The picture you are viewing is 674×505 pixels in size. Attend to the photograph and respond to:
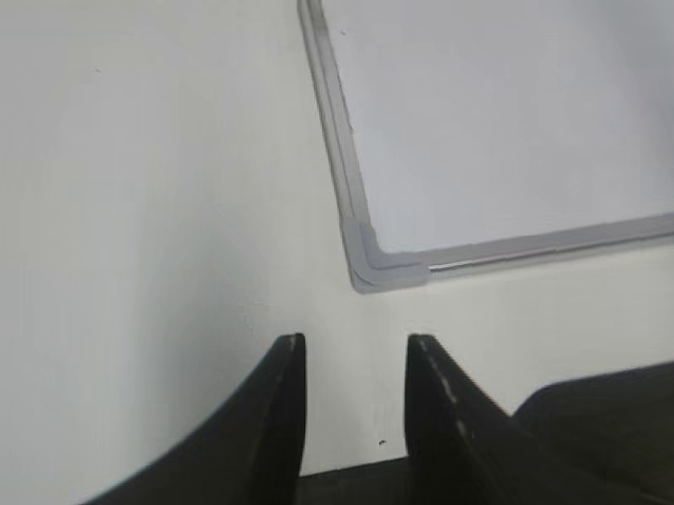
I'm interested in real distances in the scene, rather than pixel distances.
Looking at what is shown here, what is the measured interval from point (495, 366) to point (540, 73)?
0.748 feet

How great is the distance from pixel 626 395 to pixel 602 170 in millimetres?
152

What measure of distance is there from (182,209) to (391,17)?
8.96 inches

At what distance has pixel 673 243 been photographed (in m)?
0.353

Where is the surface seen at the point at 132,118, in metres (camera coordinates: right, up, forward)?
(-0.153, 0.087, 0.389)

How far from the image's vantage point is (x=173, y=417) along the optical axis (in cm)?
30.8

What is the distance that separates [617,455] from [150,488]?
12.43 inches

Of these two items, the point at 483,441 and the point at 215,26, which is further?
the point at 215,26

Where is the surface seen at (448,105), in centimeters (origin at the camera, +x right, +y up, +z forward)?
(8.3, 9.7, 38.9)

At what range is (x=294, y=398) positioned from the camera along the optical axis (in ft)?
0.324

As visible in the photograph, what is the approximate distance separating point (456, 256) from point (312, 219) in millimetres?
100

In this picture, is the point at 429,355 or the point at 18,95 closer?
the point at 429,355

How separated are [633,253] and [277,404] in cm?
33.7

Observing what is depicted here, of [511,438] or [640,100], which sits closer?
[511,438]

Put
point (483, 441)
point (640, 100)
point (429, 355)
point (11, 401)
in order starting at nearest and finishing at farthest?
point (483, 441), point (429, 355), point (11, 401), point (640, 100)

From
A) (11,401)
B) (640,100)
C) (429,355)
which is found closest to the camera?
(429,355)

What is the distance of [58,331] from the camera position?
327mm

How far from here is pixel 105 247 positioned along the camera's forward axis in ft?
1.146

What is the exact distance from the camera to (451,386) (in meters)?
0.092

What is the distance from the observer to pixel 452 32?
416 mm

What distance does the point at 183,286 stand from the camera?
33.9cm

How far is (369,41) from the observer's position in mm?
412

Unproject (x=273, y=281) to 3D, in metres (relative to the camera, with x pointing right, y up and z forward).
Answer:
(-0.042, -0.030, 0.341)
